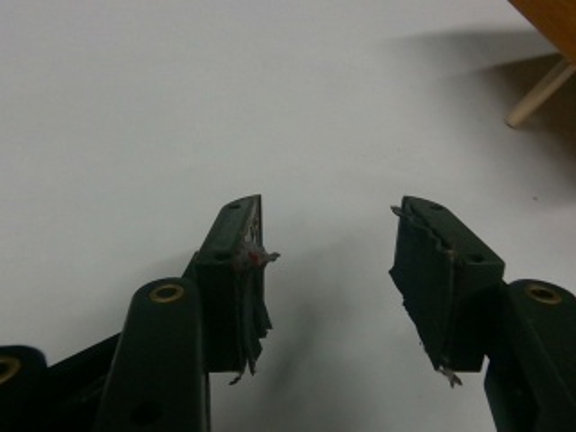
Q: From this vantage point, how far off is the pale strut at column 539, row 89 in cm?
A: 17.6 centimetres
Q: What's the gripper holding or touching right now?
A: Nothing, the jaws are open and empty.
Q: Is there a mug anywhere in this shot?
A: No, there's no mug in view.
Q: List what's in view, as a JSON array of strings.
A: ["dark gripper fingers with worn pads", "white surface", "orange-brown object with a pale leg"]
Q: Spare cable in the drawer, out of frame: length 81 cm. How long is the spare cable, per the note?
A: 81 cm
